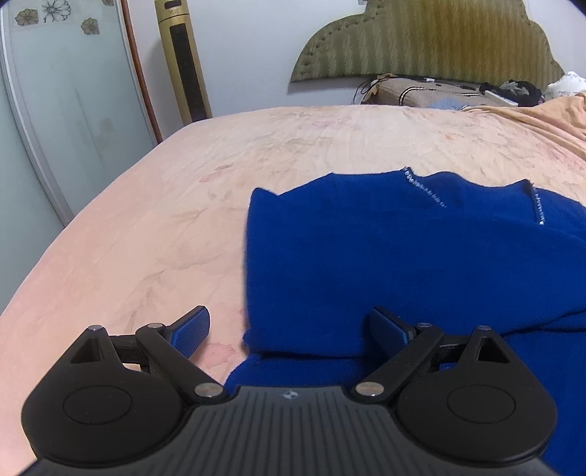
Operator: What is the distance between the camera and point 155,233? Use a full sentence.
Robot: Point 155,233 is at a depth of 26.2 centimeters.
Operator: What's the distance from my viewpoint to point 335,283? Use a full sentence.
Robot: The range from the camera to point 335,283 is 17.1 centimeters.
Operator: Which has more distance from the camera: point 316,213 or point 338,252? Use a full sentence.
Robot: Between point 338,252 and point 316,213, the one lying at greater depth is point 316,213.
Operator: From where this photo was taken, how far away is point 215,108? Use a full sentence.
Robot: By my estimate, point 215,108 is 124.1 centimeters from the camera.
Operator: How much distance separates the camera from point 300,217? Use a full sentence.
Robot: The camera depth at point 300,217 is 22.8 centimeters.
